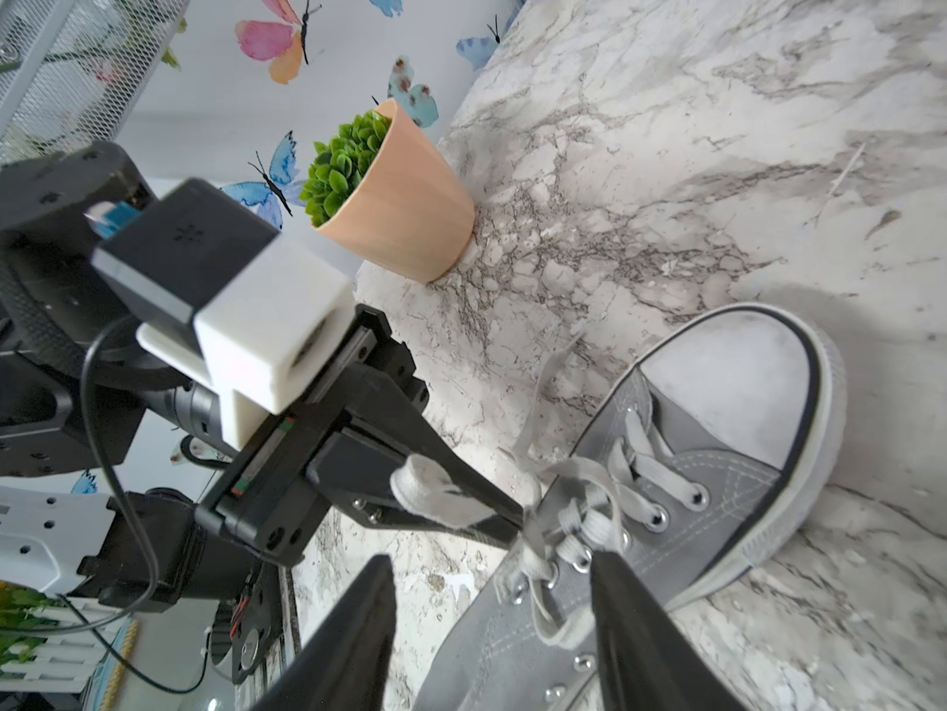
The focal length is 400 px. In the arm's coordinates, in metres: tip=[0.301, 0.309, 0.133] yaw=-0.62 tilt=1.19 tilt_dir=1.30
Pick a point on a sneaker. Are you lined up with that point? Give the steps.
Sneaker: pixel (691, 477)
Spot straight below the gripper: (673, 612)
Offset right in the image ≈ 0.032 m
Offset up in the image ≈ 0.038 m
Image right, in the arm's axes = (cos(yaw), sin(yaw)) = (cos(-0.62), sin(-0.62)) = (0.814, -0.581)
Image up, in the arm's axes = (-sin(yaw), cos(yaw)) = (0.581, 0.814)
Move = offset right · image right + offset up · image up = 0.032 · (0.814, -0.581) + 0.038 · (0.581, 0.814) = (0.048, 0.012) m
New position = tip + move = (0.301, 0.309) + (0.048, 0.012) = (0.349, 0.321) m
Distance to move = √(0.048² + 0.012²) = 0.049 m
Lined up (within 0.02 m)? 0.049 ≥ 0.02, so no
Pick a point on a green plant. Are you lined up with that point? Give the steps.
Green plant: pixel (340, 166)
Spot straight below the gripper: (673, 612)
Offset right in the image ≈ -0.179 m
Offset up in the image ≈ 0.335 m
Image right, in the arm's axes = (cos(yaw), sin(yaw)) = (cos(-0.62), sin(-0.62)) = (0.814, -0.581)
Image up, in the arm's axes = (-sin(yaw), cos(yaw)) = (0.581, 0.814)
Move = offset right · image right + offset up · image up = -0.179 · (0.814, -0.581) + 0.335 · (0.581, 0.814) = (0.049, 0.377) m
New position = tip + move = (0.301, 0.309) + (0.049, 0.377) = (0.350, 0.686) m
Distance to move = √(0.049² + 0.377²) = 0.380 m
Lined up (within 0.02 m)? 0.380 ≥ 0.02, so no
